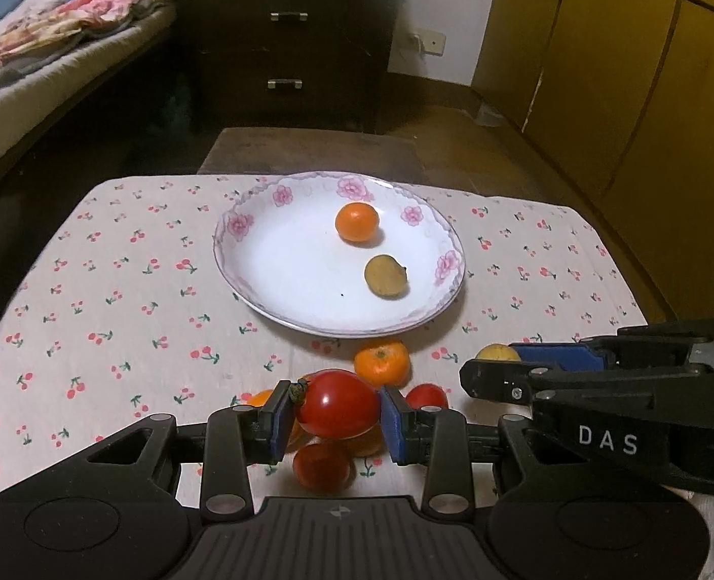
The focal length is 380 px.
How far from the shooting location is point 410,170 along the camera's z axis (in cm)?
45.2

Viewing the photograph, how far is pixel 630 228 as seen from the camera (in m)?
0.674

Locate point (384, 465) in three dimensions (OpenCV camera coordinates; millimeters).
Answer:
(16, 98, 198)

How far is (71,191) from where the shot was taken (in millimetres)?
375

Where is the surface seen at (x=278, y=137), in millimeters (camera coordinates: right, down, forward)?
(-103, -206, 475)

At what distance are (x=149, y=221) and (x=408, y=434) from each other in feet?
1.015

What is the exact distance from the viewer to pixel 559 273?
1.095 ft

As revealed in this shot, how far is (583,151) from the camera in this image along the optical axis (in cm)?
79.8

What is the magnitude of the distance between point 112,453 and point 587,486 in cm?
10.6

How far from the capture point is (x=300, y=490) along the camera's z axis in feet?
0.590

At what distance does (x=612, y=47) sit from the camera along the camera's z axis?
608mm

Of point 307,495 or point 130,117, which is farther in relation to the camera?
point 130,117

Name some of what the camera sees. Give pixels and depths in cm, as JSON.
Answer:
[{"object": "plate", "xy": [249, 247], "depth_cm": 28.2}, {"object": "red tomato", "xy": [337, 403], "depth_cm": 13.6}, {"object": "mandarin", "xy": [381, 362], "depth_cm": 22.1}, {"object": "table", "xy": [102, 288], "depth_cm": 24.7}]

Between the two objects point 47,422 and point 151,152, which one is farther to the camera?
point 151,152

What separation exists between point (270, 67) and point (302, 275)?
850 mm

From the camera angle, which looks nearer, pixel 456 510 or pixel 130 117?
pixel 456 510

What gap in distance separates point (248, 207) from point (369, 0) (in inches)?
32.81

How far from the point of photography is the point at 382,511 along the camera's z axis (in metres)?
0.058
